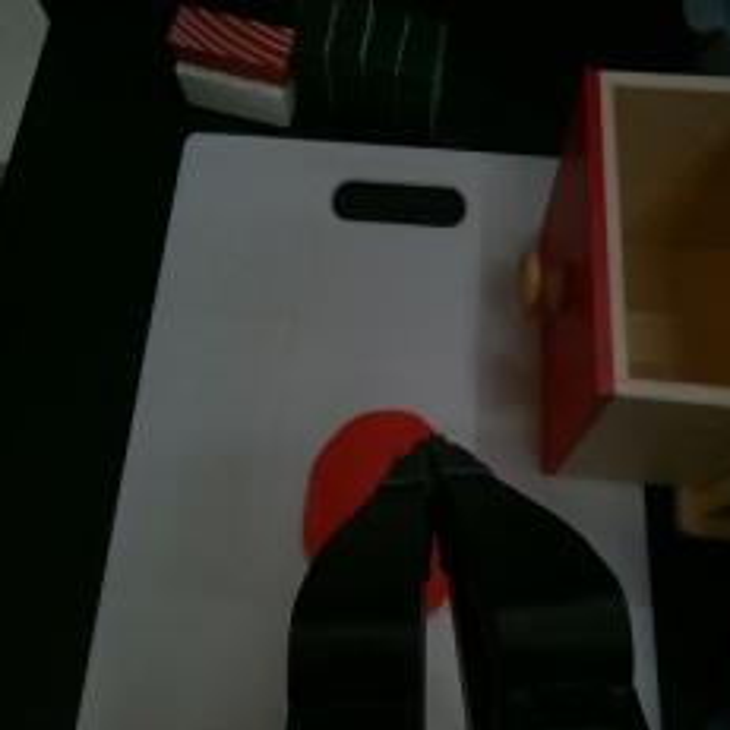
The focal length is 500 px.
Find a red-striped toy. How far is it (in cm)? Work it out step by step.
Location: (229, 42)
Edge pixels: (172, 51), (289, 78)
Apparent size = √((289 − 172)² + (78 − 51)²) = 120 px
True size ≈ 7.9 cm
Distance = focal length × true size / apparent size = 500 × 7.9 / 120 = 32.9 cm
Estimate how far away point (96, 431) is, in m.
0.274
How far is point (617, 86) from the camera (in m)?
0.213
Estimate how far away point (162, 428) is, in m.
0.274
